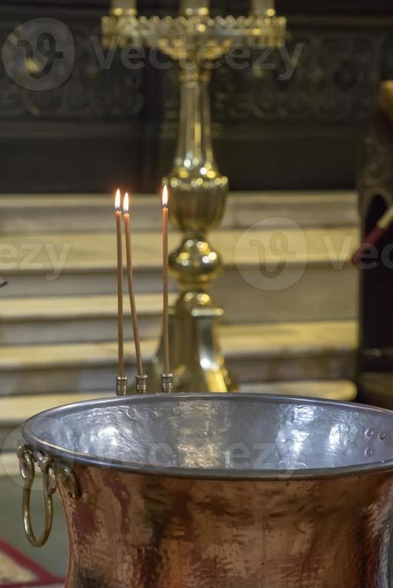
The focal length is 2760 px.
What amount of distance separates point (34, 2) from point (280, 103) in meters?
1.65

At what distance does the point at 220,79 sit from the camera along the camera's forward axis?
1547 cm

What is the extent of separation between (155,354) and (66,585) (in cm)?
640

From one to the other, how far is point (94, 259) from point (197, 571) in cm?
941

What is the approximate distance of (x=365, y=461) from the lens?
3.43 meters

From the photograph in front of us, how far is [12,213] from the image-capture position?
13669mm

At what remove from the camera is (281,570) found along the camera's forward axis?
2.98 m

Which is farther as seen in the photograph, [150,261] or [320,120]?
[320,120]

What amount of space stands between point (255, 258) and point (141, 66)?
3182mm

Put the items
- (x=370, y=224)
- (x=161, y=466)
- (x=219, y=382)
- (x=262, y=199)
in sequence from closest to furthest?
(x=161, y=466) → (x=219, y=382) → (x=370, y=224) → (x=262, y=199)

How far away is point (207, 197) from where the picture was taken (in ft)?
30.1

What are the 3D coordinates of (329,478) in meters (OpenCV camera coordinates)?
(0.14, 0.19, 2.86)

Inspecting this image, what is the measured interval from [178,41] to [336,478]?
618 cm

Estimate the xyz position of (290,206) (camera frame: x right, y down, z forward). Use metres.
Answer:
(0.49, -0.45, 14.37)

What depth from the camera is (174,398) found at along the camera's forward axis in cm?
355

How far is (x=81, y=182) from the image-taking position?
50.2 ft

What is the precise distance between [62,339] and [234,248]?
180 centimetres

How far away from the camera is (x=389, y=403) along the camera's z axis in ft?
34.9

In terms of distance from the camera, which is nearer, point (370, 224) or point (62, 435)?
point (62, 435)

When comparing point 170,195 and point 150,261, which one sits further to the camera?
point 150,261

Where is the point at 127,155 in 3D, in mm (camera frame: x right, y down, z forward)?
(-384, -775, 15423)

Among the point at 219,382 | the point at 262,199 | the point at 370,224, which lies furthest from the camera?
the point at 262,199

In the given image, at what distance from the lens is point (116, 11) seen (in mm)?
9054
